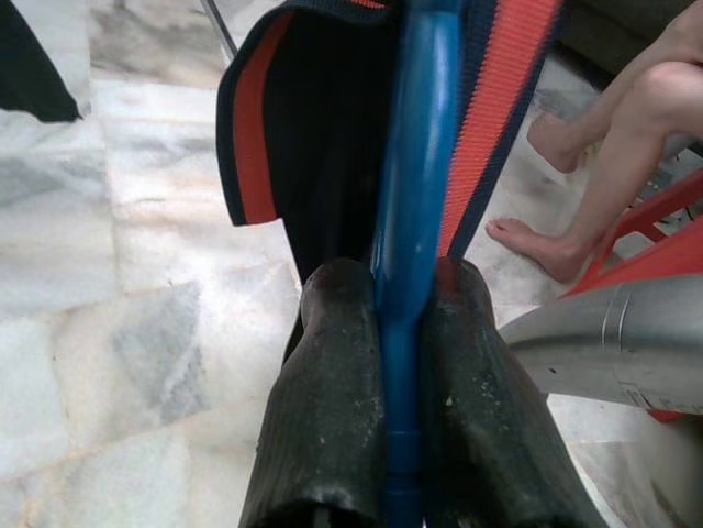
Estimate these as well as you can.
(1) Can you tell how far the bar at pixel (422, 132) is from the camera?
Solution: 6.8 centimetres
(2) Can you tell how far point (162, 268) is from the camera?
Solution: 83.2 centimetres
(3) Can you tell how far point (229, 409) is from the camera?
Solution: 73.9 centimetres
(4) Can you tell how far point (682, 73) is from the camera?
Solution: 76.0 centimetres
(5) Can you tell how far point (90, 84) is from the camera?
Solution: 98.4 centimetres
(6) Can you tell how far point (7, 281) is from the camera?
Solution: 76.6 centimetres
